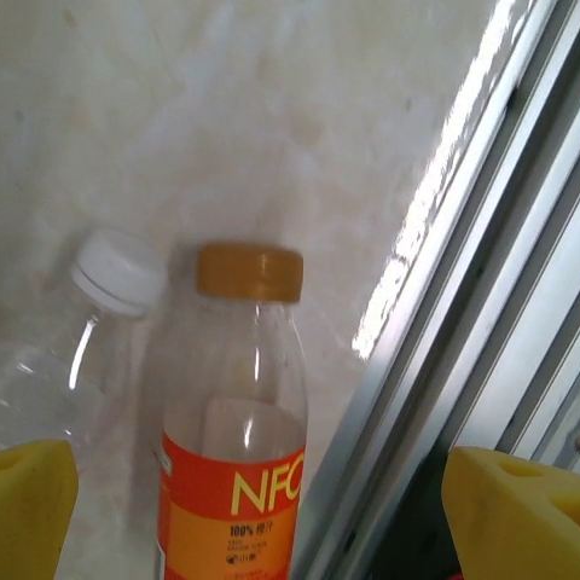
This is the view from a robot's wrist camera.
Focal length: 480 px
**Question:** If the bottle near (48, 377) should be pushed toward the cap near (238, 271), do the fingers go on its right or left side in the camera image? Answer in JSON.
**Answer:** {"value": "left"}

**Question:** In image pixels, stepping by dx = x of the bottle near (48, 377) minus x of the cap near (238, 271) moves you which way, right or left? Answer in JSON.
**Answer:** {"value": "left"}

